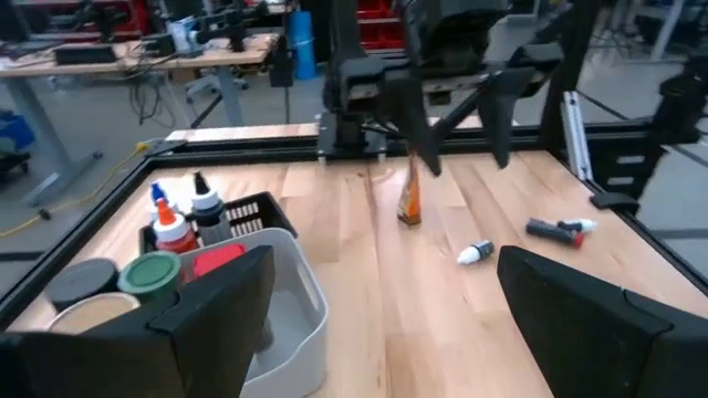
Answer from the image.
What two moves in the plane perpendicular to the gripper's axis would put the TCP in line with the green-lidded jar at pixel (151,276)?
left by 6.4 inches, then down by 3.4 inches

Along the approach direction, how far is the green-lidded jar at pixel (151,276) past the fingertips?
~5.1 inches

